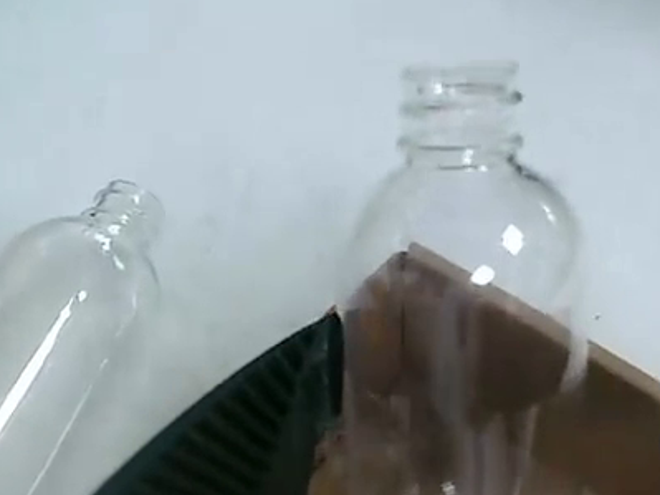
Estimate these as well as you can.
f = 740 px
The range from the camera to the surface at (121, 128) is 10.7 inches.
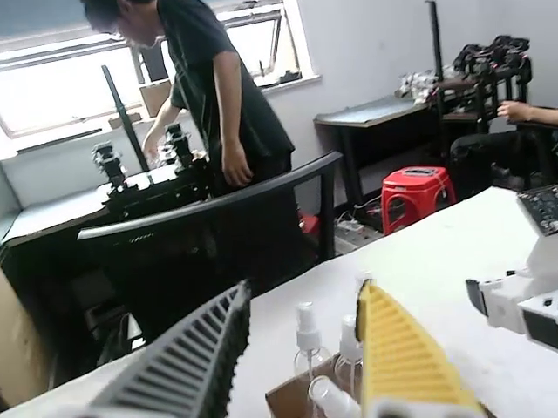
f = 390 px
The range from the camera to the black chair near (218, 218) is 28.0 inches.
